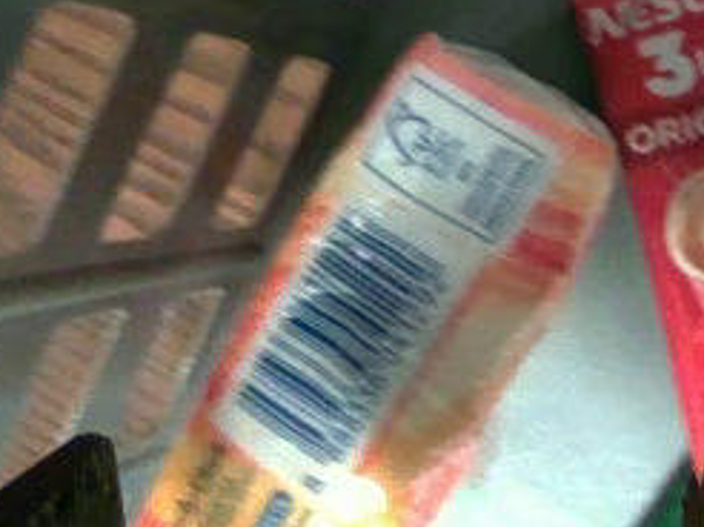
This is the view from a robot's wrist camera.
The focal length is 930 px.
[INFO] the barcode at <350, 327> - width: 1.4 cm.
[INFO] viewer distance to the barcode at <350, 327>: 10.2 cm.
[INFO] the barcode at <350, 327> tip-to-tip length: 2.6 cm.
